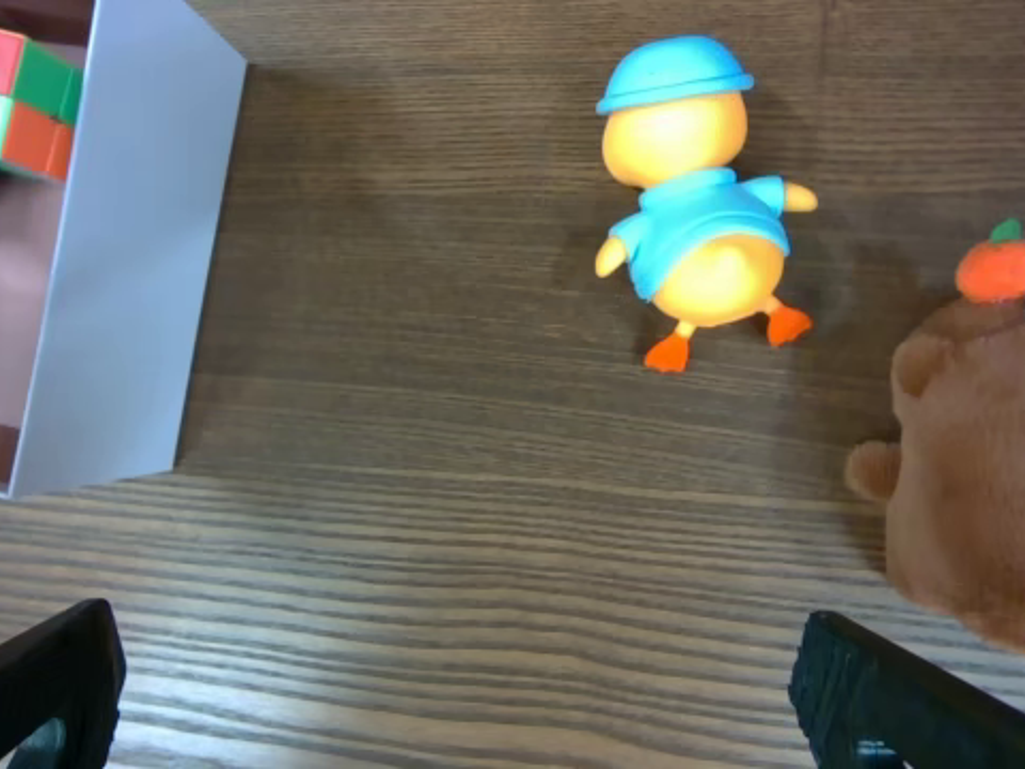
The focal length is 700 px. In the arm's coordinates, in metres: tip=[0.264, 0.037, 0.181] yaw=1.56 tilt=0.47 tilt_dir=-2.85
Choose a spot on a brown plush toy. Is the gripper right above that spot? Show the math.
Brown plush toy: at (1015, 481)
Spot straight below the gripper: (542, 477)
Error right in the picture ≈ 0.137 m
Error up in the picture ≈ 0.009 m
Picture right, in the arm's axes = (cos(yaw), sin(yaw)) = (cos(1.56), sin(1.56)) = (0.011, 1.000)
Picture up, in the arm's axes = (-sin(yaw), cos(yaw)) = (-1.000, 0.011)
Move = error right × picture right + error up × picture up = 0.137 × (0.011, 1.000) + 0.009 × (-1.000, 0.011) = (-0.007, 0.137) m
Target = tip + move = (0.264, 0.037) + (-0.007, 0.137) = (0.257, 0.174) m
Distance to move = √((-0.007)² + 0.137²) = 0.137 m
Lined up (within 0.02 m)? 0.137 ≥ 0.02, so no
